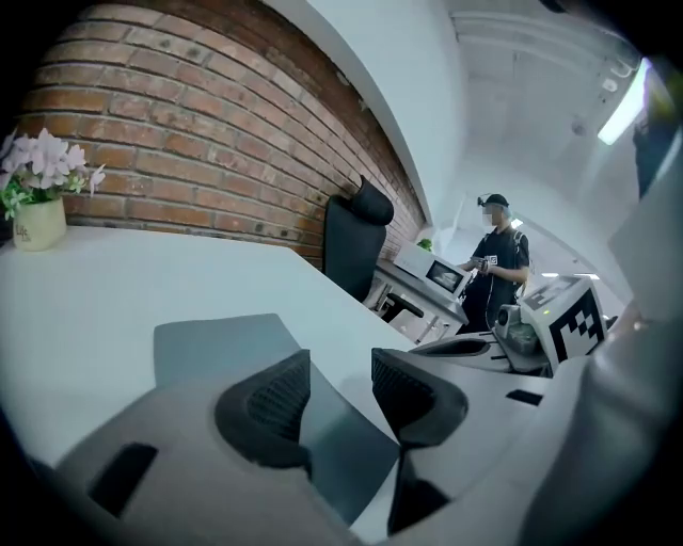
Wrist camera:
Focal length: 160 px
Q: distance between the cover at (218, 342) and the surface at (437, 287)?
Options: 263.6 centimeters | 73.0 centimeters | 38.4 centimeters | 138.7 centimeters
138.7 centimeters
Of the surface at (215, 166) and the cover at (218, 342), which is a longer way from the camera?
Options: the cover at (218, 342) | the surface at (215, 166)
the surface at (215, 166)
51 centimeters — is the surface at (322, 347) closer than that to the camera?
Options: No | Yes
Yes
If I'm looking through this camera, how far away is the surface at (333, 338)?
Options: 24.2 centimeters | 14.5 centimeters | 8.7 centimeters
24.2 centimeters
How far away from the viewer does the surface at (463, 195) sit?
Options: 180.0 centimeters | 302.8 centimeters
180.0 centimeters
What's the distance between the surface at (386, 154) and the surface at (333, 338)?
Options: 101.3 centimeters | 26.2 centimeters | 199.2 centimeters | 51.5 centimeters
101.3 centimeters
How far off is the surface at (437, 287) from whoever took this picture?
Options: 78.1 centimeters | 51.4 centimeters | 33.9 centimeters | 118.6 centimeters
118.6 centimeters
